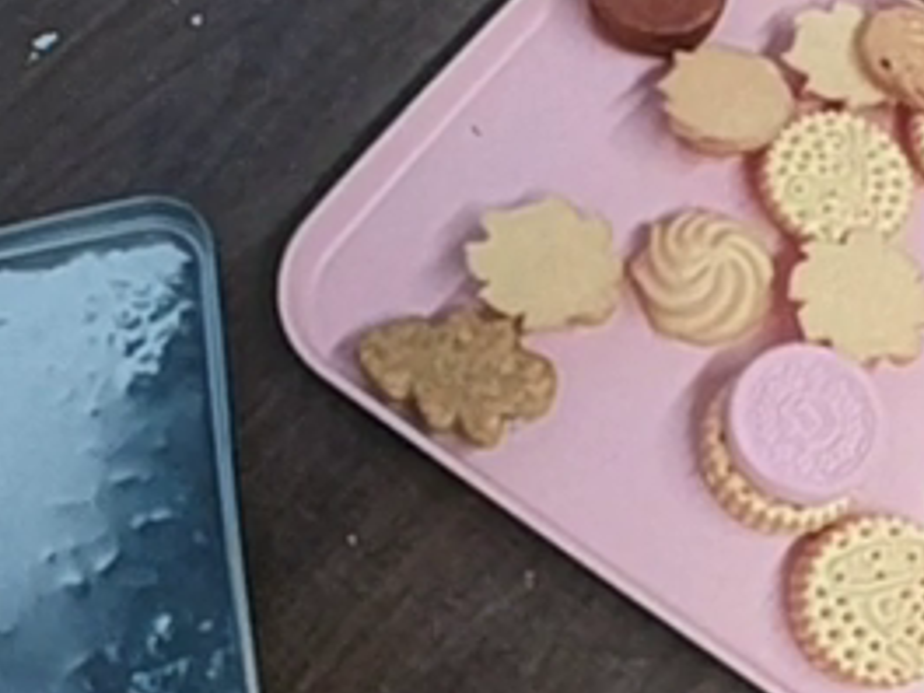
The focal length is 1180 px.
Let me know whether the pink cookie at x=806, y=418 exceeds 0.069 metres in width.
Nope.
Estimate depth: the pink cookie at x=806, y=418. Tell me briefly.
The distance between the lens and the pink cookie at x=806, y=418 is 32 centimetres.
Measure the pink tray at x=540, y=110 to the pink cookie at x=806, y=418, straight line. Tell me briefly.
Going straight from the pink tray at x=540, y=110 to the pink cookie at x=806, y=418 covers 13 centimetres.
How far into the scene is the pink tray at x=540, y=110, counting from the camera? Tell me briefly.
The range from the camera to the pink tray at x=540, y=110 is 36 centimetres.
